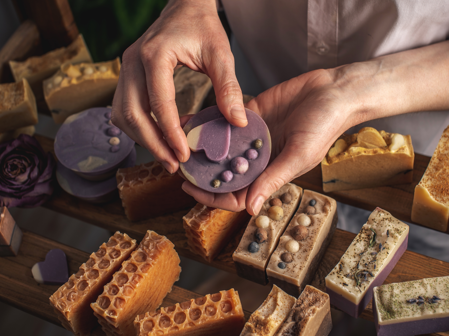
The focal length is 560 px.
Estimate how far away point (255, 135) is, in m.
0.447
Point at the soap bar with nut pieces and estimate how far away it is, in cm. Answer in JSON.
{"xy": [304, 243], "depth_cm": 43.7}
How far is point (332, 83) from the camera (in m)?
0.479
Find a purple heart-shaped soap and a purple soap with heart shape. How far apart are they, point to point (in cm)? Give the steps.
Purple heart-shaped soap: at (52, 268), depth: about 46.9 cm
Purple soap with heart shape: at (235, 156), depth: about 44.1 cm
Gap across the image: about 18.1 cm
Depth gap = 46.9 - 44.1 = 2.8 cm
Distance = sqrt(gap across the image^2 + depth gap^2) = sqrt(18.1^2 + 2.8^2) = 18.3 cm
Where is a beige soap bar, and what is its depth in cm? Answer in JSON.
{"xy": [444, 179], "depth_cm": 46.1}
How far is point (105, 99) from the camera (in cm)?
60.0
